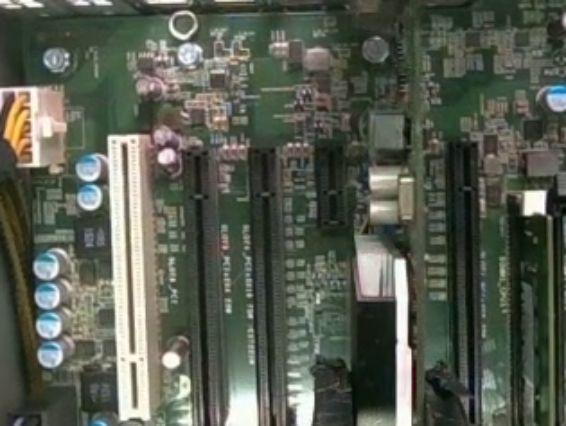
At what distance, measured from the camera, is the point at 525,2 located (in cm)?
21.4

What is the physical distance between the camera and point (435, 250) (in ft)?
0.73

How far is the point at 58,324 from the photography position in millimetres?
226

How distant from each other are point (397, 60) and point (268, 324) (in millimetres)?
93

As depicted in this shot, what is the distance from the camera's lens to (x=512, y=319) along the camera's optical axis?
0.22m

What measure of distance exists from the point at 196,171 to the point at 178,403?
74mm

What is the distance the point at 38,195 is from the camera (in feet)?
0.76

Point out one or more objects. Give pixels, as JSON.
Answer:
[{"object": "gpu", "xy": [381, 360]}]

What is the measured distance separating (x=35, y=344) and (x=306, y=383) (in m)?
0.09

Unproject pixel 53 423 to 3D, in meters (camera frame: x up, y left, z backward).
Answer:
(-0.061, 0.067, -0.218)

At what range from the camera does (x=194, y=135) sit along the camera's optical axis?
22.6 cm

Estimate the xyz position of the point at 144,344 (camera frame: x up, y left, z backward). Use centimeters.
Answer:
(-3.9, 4.1, -22.1)

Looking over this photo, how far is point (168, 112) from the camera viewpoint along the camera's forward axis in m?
0.23

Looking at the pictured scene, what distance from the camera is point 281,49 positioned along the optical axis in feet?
0.73

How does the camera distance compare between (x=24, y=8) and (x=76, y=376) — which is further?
(x=76, y=376)
